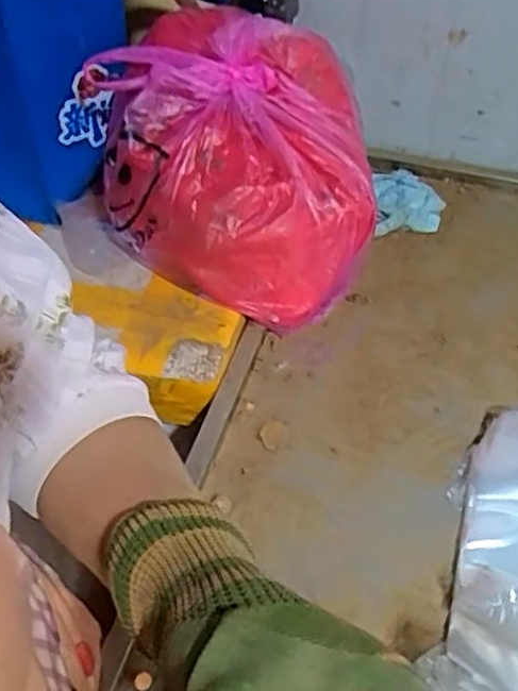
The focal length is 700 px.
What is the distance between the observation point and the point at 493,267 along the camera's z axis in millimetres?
776

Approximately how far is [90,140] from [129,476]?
0.53 m

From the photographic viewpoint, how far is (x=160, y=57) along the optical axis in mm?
647

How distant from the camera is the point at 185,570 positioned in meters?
0.26

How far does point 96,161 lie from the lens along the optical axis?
0.78 metres

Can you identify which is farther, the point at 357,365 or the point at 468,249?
the point at 468,249

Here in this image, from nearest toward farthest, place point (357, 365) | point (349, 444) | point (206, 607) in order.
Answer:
point (206, 607)
point (349, 444)
point (357, 365)

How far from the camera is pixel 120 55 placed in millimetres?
652

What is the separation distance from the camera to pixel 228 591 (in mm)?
236

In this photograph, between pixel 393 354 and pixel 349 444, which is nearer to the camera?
pixel 349 444

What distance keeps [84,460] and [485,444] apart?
0.38 metres

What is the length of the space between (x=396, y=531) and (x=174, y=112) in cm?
42.1

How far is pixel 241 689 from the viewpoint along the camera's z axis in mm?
197

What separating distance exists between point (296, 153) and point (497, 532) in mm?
373

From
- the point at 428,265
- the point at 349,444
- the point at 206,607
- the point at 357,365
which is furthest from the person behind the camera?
the point at 428,265

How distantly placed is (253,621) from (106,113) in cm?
63.6

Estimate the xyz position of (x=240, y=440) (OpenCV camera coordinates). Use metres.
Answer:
(-0.016, 0.084, 0.620)

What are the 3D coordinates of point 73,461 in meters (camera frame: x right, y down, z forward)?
(-0.092, 0.058, 0.348)

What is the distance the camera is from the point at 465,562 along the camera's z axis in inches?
21.33

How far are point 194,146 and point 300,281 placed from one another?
160 millimetres

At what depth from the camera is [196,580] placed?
25.0cm

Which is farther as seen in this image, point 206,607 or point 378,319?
point 378,319

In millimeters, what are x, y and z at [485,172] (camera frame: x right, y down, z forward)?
(278, -212, 869)
